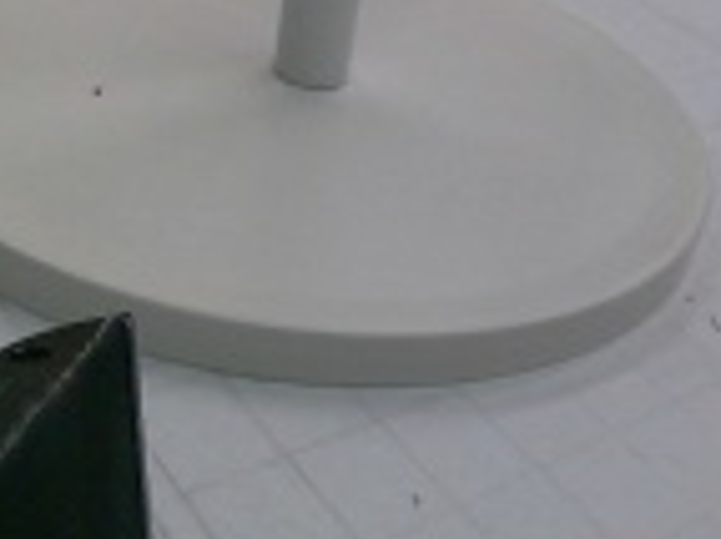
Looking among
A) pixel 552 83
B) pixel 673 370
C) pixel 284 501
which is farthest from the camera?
pixel 552 83

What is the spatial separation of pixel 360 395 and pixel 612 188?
9.9 cm

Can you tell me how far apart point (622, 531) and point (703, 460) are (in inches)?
1.22

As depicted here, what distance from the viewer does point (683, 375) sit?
0.24 m

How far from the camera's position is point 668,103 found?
12.59 inches

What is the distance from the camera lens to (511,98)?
0.30 metres

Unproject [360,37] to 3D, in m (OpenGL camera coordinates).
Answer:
(0.001, 0.065, -0.317)

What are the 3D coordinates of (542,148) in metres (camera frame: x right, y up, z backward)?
(0.048, 0.031, -0.286)

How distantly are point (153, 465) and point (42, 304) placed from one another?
1.78 inches

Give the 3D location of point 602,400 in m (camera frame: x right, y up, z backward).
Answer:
(0.050, -0.027, -0.223)

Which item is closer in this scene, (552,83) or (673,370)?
(673,370)

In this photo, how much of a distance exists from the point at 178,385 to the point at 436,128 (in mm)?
111

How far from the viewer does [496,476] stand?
0.20m

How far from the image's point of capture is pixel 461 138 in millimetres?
283

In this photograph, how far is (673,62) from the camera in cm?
39.4

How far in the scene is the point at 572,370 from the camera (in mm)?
230

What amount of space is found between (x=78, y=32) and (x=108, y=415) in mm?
208

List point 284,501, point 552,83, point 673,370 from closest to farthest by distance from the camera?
point 284,501 < point 673,370 < point 552,83

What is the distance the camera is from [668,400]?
0.745 ft

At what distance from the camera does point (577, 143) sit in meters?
0.29

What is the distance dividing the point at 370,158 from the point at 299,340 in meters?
0.07
